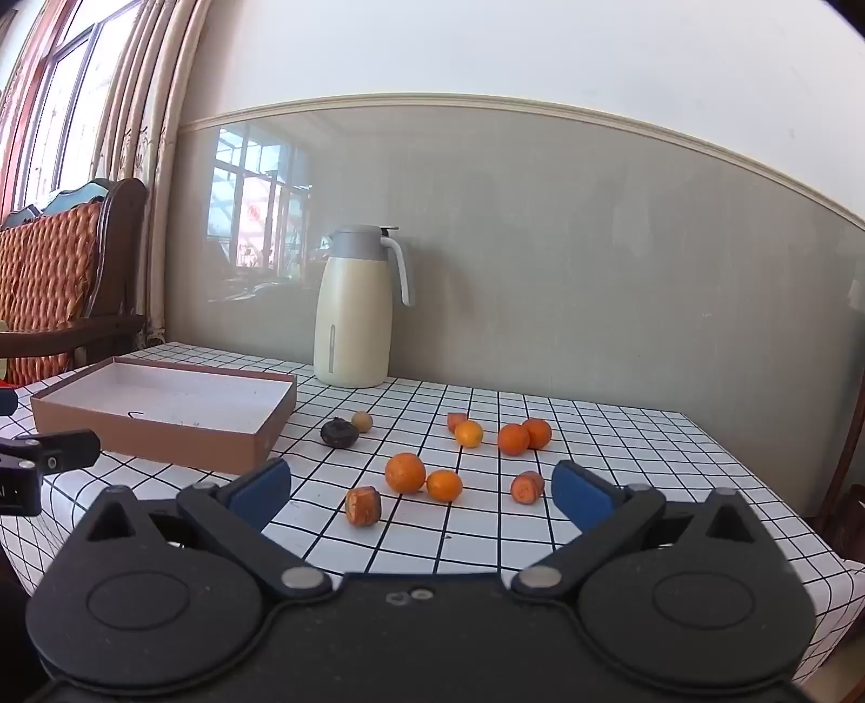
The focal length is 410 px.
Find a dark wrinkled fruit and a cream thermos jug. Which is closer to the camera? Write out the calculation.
Dark wrinkled fruit: pixel (338, 433), depth ≈ 45.8 cm
Cream thermos jug: pixel (356, 306), depth ≈ 65.3 cm
Comparison: 45.8 < 65.3
Closer to the camera: dark wrinkled fruit
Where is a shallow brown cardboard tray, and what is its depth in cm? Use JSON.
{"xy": [187, 445], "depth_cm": 35.7}
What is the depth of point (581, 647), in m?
0.040
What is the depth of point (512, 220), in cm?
71.5
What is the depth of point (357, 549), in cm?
29.1
